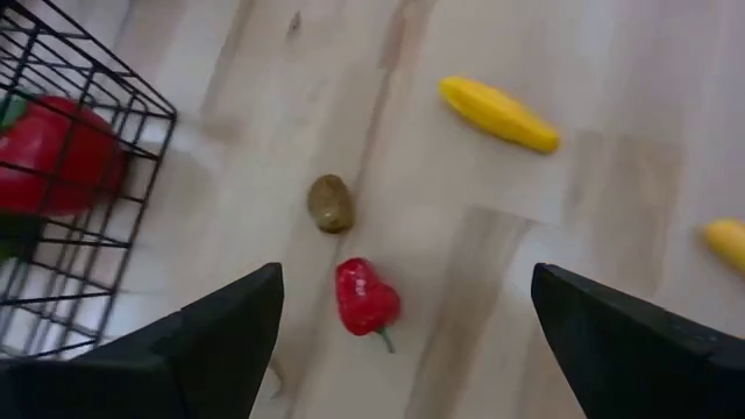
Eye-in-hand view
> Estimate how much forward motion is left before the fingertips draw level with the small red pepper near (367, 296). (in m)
0.047 metres
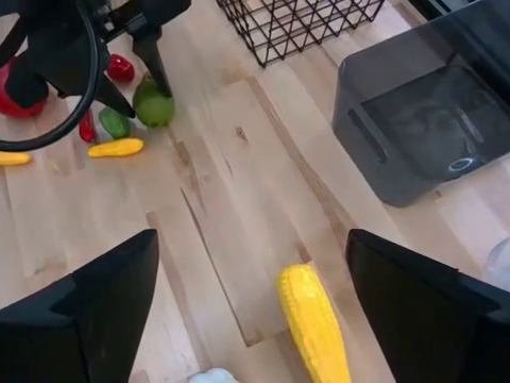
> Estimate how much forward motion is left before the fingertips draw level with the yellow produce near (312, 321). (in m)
0.124 metres
